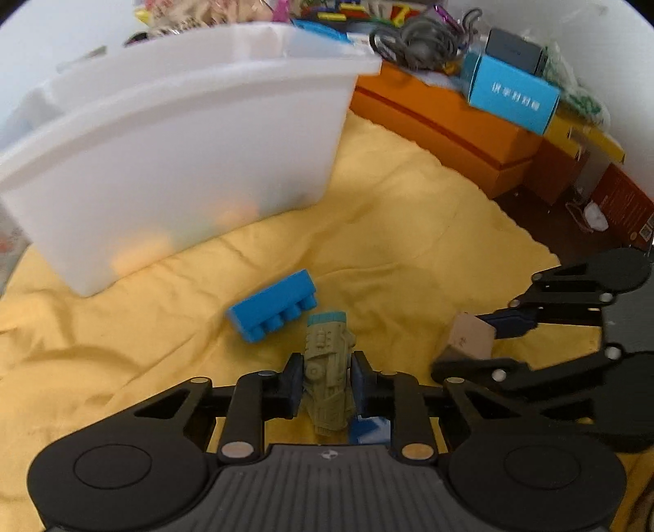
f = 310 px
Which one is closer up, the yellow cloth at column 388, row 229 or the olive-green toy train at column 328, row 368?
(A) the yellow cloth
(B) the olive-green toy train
(B)
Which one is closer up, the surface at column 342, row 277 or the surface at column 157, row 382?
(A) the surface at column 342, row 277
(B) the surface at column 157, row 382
(B)
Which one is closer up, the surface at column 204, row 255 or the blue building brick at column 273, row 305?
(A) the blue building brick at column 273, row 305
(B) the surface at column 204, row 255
(A)
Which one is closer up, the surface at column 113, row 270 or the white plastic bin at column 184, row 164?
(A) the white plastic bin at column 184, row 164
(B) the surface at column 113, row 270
(A)
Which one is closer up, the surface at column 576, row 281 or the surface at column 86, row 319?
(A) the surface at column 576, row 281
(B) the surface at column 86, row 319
(A)
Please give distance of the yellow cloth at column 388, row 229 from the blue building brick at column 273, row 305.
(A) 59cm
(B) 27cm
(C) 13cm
(C)
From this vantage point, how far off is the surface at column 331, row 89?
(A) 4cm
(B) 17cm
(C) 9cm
(B)
